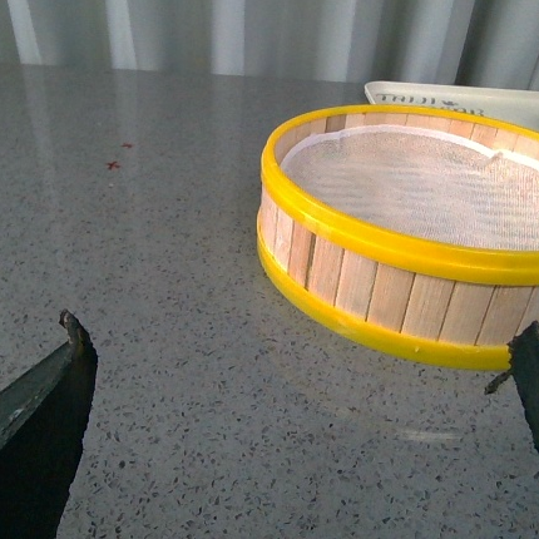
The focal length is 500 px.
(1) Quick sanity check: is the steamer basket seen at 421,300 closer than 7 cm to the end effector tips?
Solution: No.
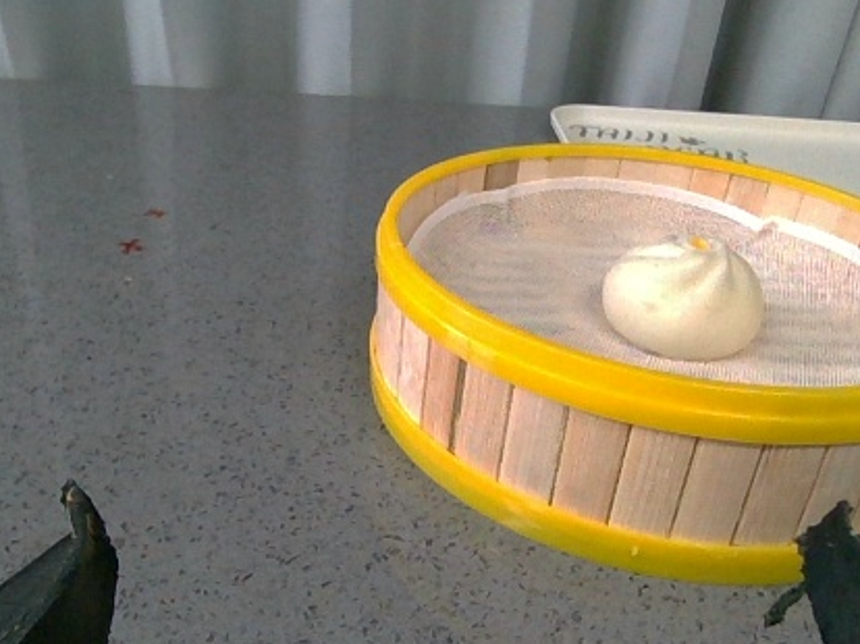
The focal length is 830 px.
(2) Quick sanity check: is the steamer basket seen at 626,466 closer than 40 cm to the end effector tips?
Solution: Yes.
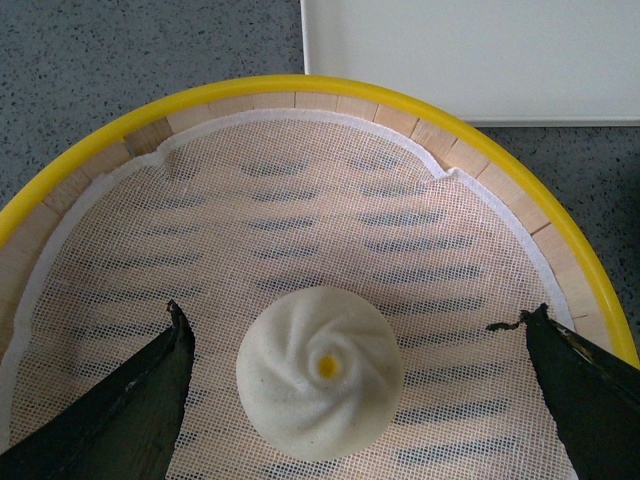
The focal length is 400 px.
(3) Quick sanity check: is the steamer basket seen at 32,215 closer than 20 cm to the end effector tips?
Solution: Yes.
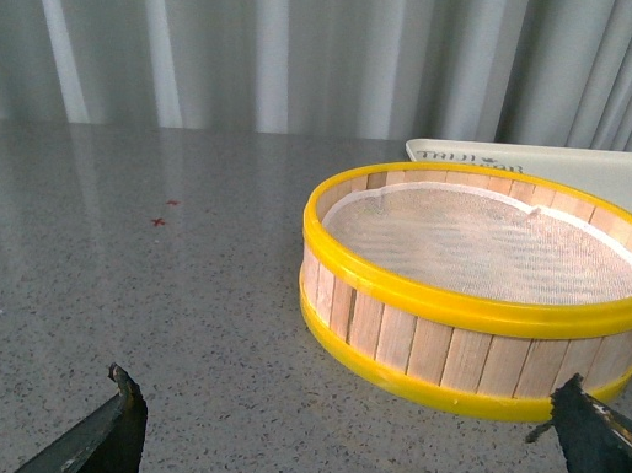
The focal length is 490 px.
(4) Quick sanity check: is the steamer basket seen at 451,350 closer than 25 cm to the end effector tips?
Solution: Yes.
